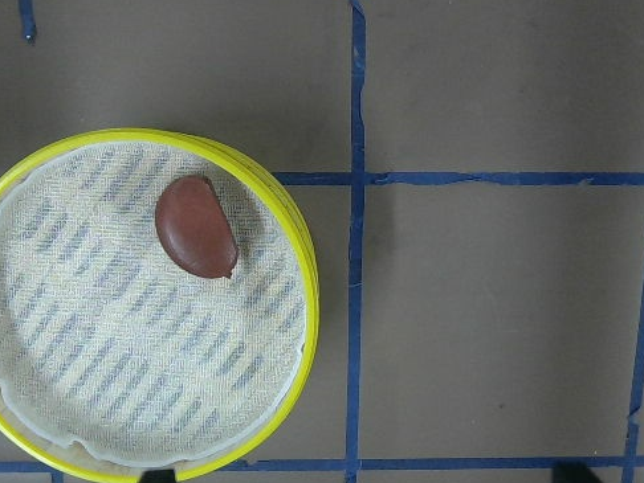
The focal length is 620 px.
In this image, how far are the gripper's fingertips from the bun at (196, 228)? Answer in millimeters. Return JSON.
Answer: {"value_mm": 233}
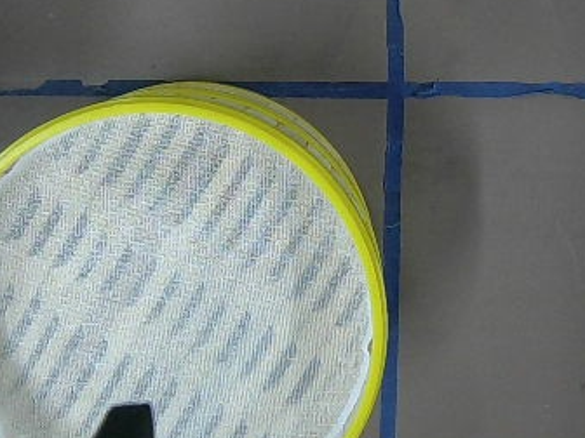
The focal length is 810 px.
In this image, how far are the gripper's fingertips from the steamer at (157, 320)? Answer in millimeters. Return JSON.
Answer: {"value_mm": 284}
